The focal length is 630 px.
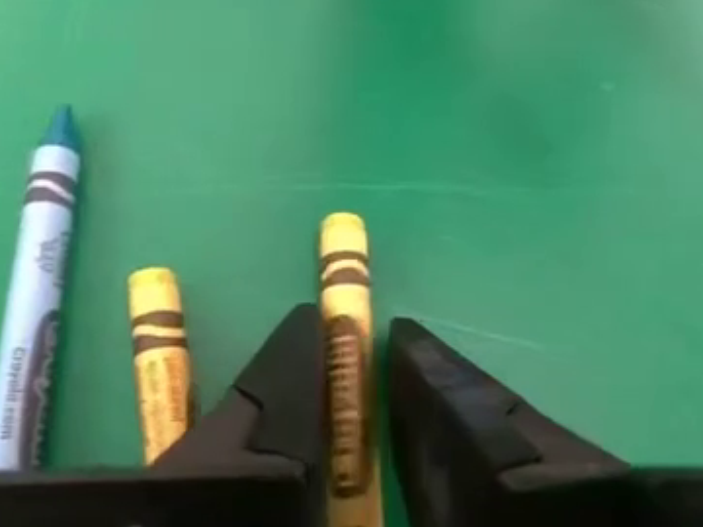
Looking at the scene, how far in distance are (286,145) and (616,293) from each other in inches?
2.60

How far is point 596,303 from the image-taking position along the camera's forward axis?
0.385 feet

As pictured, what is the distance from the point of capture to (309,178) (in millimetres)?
119

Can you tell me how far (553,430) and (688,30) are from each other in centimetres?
11.4

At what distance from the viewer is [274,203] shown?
115 mm

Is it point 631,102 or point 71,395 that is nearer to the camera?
point 71,395

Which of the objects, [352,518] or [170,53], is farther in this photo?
[170,53]

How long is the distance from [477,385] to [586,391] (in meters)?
0.038

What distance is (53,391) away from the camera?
0.096 m

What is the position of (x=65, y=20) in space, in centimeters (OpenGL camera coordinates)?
(-5.8, 4.9, -12.2)

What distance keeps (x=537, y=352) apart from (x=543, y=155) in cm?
4.0

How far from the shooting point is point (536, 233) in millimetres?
121

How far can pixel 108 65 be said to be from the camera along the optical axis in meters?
0.120

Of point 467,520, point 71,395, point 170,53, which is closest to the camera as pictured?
point 467,520

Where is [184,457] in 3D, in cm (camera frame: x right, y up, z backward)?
(-1.6, -1.8, -6.0)

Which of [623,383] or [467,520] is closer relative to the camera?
[467,520]

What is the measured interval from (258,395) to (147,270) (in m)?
0.035

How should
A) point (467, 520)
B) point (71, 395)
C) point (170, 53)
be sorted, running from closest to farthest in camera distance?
1. point (467, 520)
2. point (71, 395)
3. point (170, 53)

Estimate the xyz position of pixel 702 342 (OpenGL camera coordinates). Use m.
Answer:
(0.061, -0.014, -0.117)

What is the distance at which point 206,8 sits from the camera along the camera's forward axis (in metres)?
0.130

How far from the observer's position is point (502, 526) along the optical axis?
0.063 m

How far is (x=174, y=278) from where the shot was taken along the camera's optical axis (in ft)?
0.332

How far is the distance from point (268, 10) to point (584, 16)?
70 millimetres
